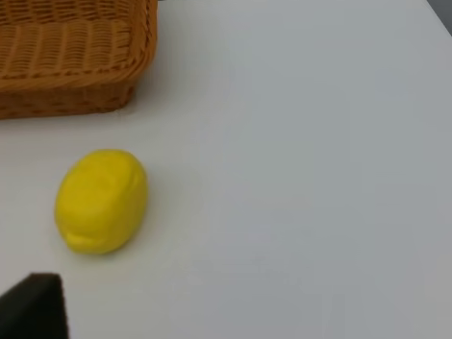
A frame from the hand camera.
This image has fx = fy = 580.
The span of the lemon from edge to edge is 2.6 inches.
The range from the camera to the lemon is 15.8 inches.
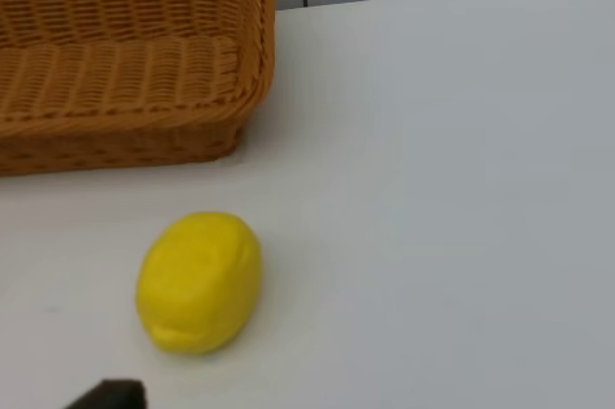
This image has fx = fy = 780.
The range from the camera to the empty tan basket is 24.3 inches.
